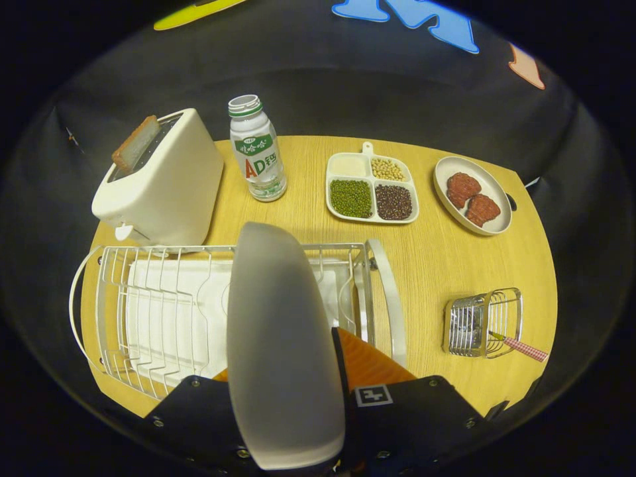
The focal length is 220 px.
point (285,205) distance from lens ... 14 inches
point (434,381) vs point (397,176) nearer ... point (434,381)
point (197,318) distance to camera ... 10 inches
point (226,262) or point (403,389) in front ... point (403,389)
